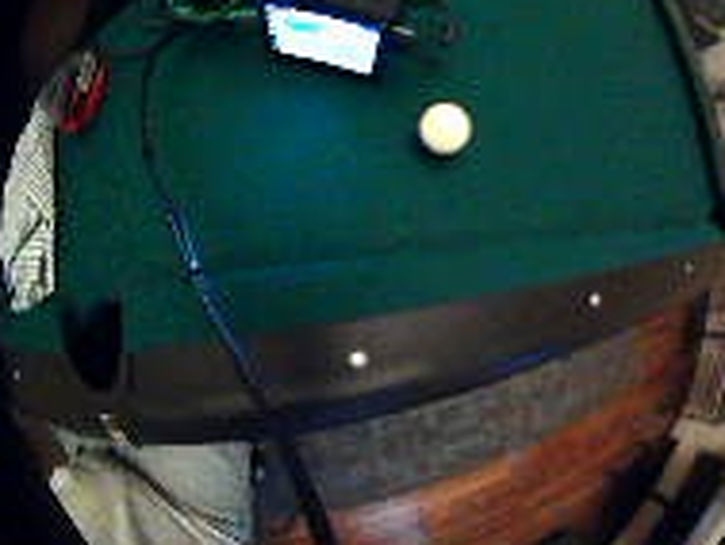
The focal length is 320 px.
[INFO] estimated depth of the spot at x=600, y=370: 123.6 centimetres
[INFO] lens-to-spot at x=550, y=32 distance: 32.9 centimetres
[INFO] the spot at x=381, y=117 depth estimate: 30.5 centimetres
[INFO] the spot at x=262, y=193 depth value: 29.4 centimetres
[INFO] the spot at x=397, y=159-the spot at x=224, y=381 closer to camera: The spot at x=224, y=381
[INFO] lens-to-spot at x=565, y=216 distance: 33.6 centimetres
